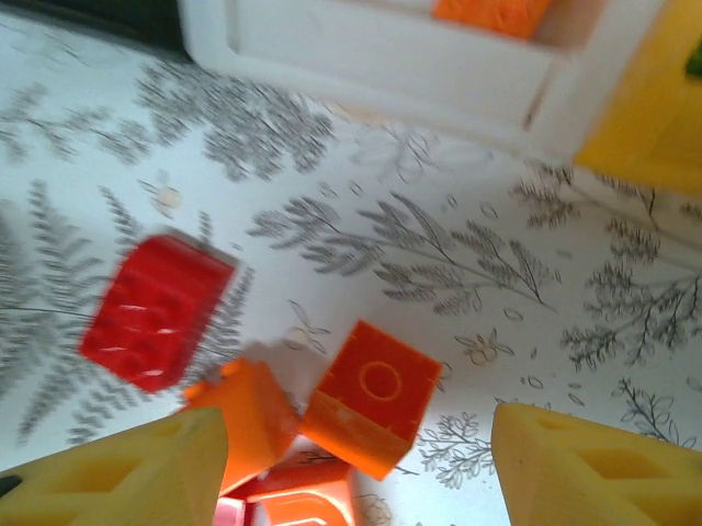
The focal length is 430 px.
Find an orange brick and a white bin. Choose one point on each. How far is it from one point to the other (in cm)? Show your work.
Orange brick: pixel (373, 396), depth ~ 12.4 cm
White bin: pixel (373, 60), depth ~ 11.9 cm
Difference in the image plane ~ 9.5 cm
Depth difference = 12.4 - 11.9 = 0.5 cm
Straight-line distance = sqrt(difference in the image plane**2 + depth difference**2) = sqrt(9.5**2 + 0.5**2) = 9.5 cm
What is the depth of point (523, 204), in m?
0.150
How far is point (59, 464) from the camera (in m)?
0.067
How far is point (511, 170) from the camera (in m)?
0.151
